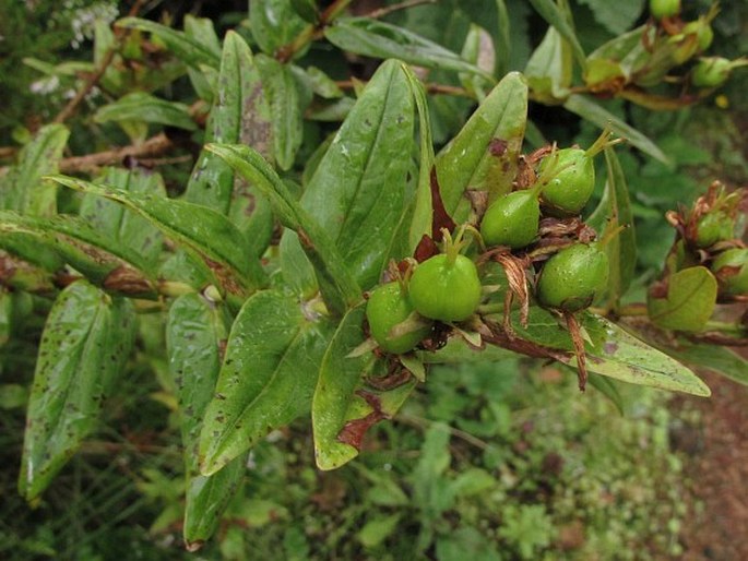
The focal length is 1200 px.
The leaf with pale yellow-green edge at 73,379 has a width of 0.7 inches.
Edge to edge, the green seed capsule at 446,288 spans 0.5 inches.
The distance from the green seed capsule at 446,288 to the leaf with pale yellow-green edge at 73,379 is 4.4 inches.
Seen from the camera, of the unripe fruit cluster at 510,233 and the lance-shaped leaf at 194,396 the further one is the lance-shaped leaf.
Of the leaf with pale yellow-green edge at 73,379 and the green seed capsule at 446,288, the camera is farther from the leaf with pale yellow-green edge.
